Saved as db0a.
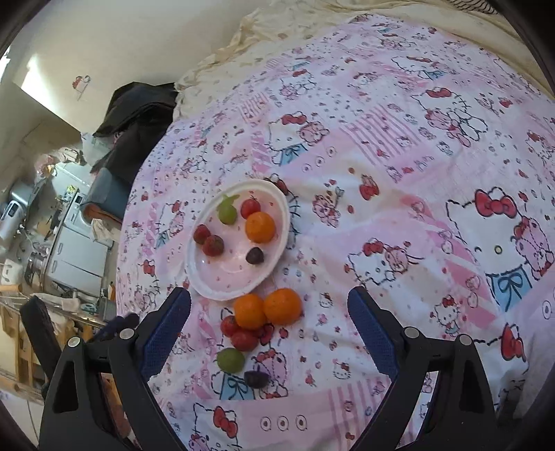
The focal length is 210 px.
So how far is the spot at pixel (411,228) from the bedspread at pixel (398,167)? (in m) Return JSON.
{"answer_m": 0.078}
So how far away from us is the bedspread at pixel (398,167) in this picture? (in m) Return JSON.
{"answer_m": 0.210}
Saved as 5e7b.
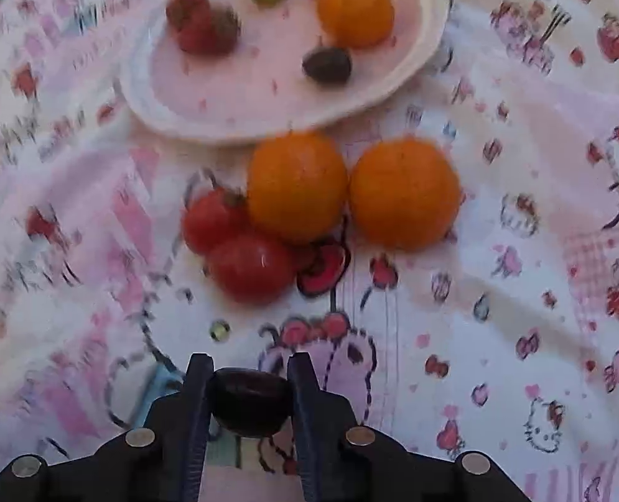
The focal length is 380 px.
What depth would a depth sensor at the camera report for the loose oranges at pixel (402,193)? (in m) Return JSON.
{"answer_m": 0.130}
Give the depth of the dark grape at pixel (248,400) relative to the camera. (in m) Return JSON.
{"answer_m": 0.104}
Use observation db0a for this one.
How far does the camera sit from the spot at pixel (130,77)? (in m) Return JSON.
{"answer_m": 1.000}
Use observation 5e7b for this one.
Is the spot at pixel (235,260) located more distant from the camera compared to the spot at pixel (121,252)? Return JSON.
{"answer": false}
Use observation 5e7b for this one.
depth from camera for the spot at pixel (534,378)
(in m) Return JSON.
{"answer_m": 0.111}
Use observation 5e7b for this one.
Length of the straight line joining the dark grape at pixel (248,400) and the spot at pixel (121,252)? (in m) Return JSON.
{"answer_m": 0.121}
